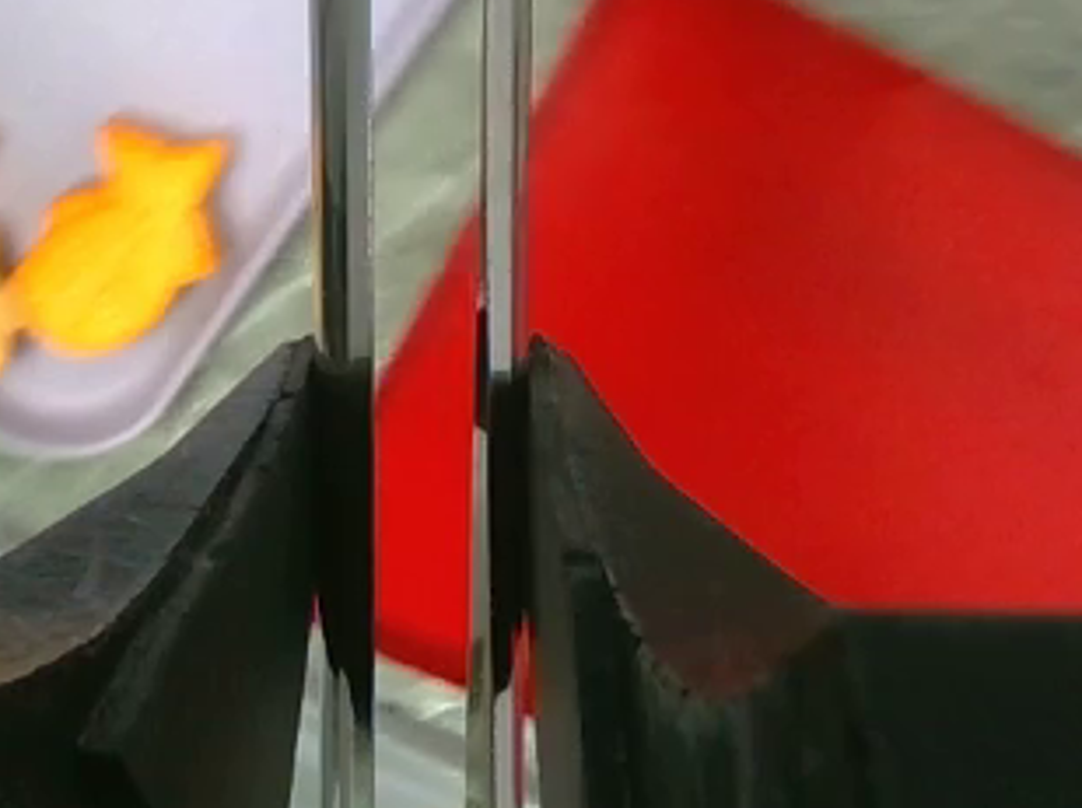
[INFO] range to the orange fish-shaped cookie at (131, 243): 31.3 cm.
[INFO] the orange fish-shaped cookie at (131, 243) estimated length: 5.8 cm.
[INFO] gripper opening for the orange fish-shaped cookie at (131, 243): 3.6 cm.
